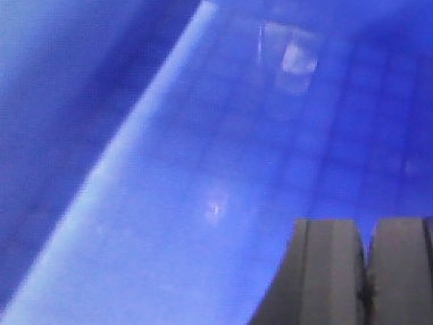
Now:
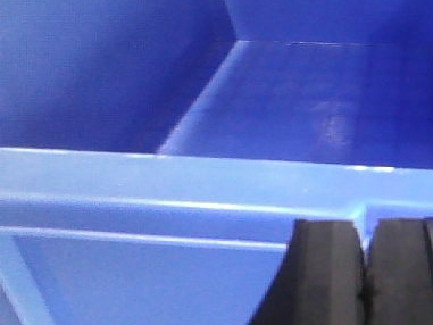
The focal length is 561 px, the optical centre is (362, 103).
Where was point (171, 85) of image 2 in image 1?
[113, 76]
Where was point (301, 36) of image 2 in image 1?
[277, 15]
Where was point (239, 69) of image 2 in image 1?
[198, 54]
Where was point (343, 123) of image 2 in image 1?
[307, 165]
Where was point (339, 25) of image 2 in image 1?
[322, 13]
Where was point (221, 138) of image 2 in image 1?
[164, 166]
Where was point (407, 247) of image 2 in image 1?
on the gripper
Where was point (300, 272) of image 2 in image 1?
on the gripper
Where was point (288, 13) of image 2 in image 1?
out of view
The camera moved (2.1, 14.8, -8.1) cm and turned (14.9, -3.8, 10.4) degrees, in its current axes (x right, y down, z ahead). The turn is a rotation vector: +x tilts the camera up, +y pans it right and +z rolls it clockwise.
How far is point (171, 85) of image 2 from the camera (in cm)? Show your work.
Match in image 1: (113, 76)
Lens distortion: small
Without the rotation = (113, 76) rotated by (-14.9, 3.8, -10.4) degrees = (162, 265)
Shift in y = 265 − 85 = 180 px
Pixels from centre = 265 − 103 = 162 px
Depth = (focal length × move down − pixels from centre × move ahead) / shift = (561 × 14.8 − 162 × (-8.1)) / 180 = (8302.8 − (-1312.2)) / 180 = 9615 / 180 = 53.4 cm
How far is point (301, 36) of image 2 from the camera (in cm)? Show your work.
Match in image 1: (277, 15)
Lens distortion: small
Without the rotation = (277, 15) rotated by (-14.9, 3.8, -10.4) degrees = (314, 174)
Shift in y = 174 − 36 = 138 px
Pixels from centre = 174 − 103 = 71 px
Depth = (focal length × move down − pixels from centre × move ahead) / shift = (561 × 14.8 − 71 × (-8.1)) / 138 = (8302.8 − (-575.1)) / 138 = 8877.9 / 138 = 64.3 cm
